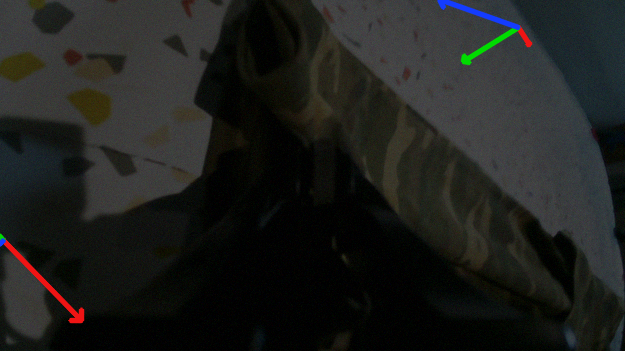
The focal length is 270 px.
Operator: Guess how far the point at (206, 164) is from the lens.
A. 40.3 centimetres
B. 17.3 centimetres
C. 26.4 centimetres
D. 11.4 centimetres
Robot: D. 11.4 centimetres
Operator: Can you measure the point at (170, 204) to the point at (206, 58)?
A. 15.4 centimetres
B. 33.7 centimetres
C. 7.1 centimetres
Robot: C. 7.1 centimetres
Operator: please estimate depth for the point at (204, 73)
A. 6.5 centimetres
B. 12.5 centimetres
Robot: B. 12.5 centimetres
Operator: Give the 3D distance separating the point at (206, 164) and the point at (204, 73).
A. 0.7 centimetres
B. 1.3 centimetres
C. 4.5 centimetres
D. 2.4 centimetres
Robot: C. 4.5 centimetres
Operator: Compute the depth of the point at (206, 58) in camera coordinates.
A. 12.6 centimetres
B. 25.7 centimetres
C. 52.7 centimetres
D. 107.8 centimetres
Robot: A. 12.6 centimetres
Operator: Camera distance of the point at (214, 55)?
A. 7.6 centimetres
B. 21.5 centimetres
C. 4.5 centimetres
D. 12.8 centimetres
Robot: D. 12.8 centimetres
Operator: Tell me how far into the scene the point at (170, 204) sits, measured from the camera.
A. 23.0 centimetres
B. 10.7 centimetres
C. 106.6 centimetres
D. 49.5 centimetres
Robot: B. 10.7 centimetres
